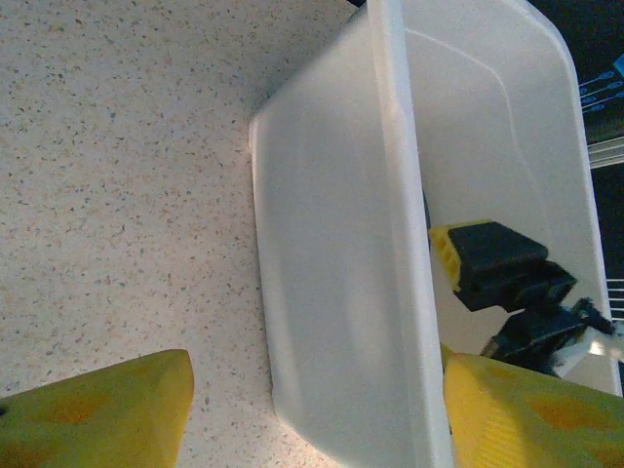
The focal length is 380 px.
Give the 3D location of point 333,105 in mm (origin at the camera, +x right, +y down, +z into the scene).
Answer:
(13, -73, 218)

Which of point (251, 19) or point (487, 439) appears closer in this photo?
point (487, 439)

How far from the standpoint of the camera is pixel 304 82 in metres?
0.247

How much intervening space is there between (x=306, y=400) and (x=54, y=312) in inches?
6.72

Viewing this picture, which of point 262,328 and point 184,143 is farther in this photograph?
point 262,328

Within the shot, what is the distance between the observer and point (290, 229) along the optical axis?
0.876ft

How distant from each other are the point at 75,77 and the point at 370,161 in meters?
0.208

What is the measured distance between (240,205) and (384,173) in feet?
0.534

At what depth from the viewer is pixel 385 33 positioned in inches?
6.63

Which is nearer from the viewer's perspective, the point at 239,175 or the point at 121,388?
the point at 121,388

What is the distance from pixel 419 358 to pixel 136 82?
263 millimetres

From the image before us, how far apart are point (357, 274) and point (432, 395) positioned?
2.74 inches

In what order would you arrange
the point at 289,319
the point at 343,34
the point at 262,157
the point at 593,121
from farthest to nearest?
the point at 593,121 > the point at 262,157 > the point at 289,319 > the point at 343,34

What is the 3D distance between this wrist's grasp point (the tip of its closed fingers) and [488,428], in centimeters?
3.9

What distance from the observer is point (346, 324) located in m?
0.215

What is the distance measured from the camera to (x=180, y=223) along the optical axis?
282 mm

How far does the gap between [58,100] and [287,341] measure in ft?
0.733

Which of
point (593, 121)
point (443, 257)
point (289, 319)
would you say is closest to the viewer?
point (443, 257)

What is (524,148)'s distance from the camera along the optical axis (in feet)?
1.073

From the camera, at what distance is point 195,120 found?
0.975 ft

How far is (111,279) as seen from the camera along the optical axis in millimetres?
250

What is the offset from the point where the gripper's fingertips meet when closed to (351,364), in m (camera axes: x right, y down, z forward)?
(0.021, 0.039, 0.120)

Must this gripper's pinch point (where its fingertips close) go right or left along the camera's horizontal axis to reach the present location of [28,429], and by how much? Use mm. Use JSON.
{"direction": "left", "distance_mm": 45}

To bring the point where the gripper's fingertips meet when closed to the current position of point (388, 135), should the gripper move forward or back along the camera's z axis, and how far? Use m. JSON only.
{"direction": "forward", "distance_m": 0.075}

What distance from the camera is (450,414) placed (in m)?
0.089

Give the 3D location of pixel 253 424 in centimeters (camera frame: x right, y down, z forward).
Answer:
(-4.6, 15.2, 29.9)

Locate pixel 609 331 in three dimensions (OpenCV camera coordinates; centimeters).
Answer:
(19.9, 6.6, 25.1)
